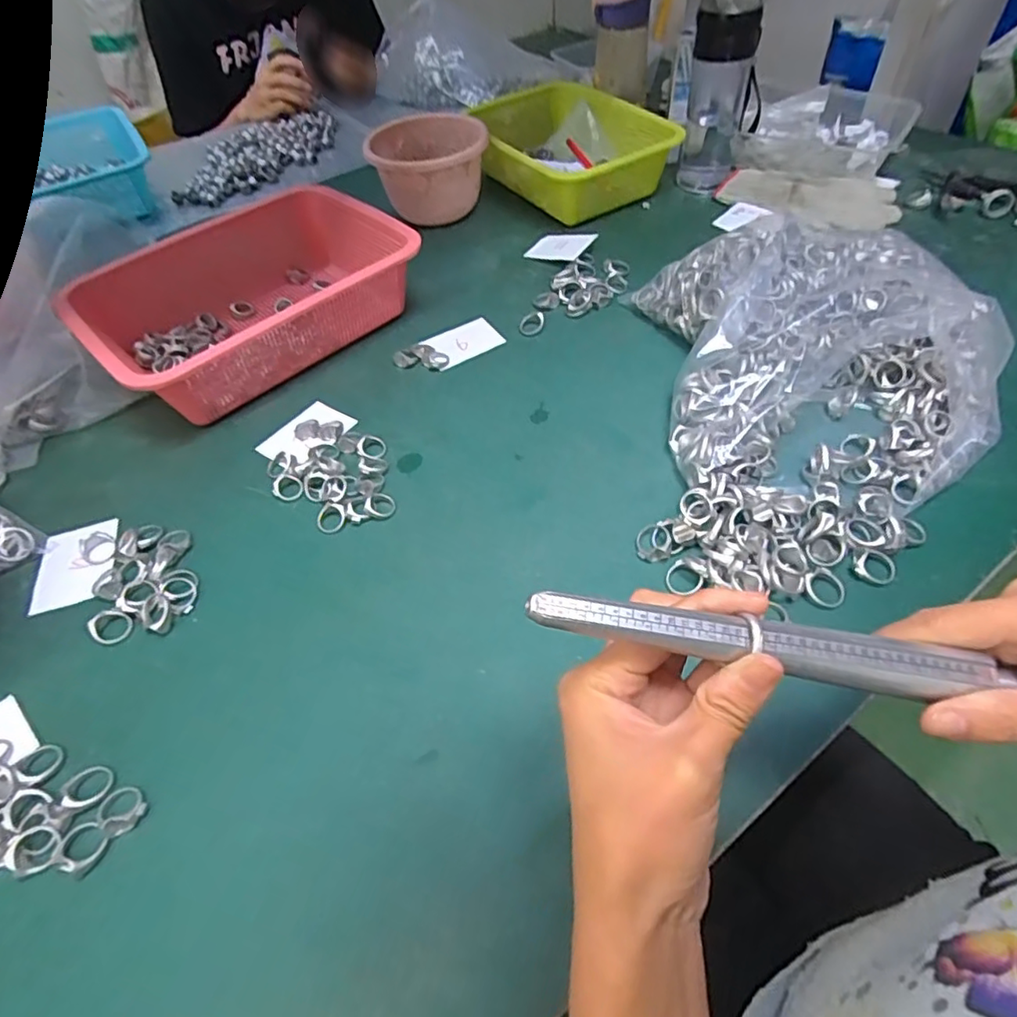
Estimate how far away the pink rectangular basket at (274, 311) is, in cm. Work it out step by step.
Endpoints: (104, 371), (402, 222)
True size ≈ 34.0 cm
Apparent size = √((402 − 104)² + (371 − 222)²) = 333 px
Focal length ≈ 600 px
Distance = focal length × true size / apparent size = 600 × 34.0 / 333 = 61.3 cm
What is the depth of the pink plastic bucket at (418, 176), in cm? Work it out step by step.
Endpoints: (363, 146), (487, 146)
True size ≈ 15.8 cm
Apparent size = 487 − 363 = 124 px
Distance = focal length × true size / apparent size = 600 × 15.8 / 124 = 76.5 cm
